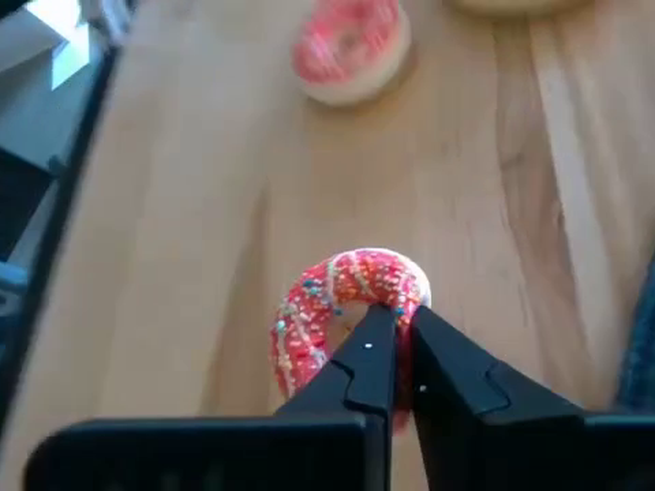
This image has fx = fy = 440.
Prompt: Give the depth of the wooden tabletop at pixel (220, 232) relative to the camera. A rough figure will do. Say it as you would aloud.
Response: eighteen centimetres

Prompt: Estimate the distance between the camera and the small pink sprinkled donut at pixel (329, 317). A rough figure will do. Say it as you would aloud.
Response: twelve centimetres

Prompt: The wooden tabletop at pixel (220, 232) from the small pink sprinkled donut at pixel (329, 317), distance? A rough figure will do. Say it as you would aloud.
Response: nine centimetres

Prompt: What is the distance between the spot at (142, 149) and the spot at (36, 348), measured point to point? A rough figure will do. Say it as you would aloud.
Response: eleven centimetres

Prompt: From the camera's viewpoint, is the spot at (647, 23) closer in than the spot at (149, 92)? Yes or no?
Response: yes

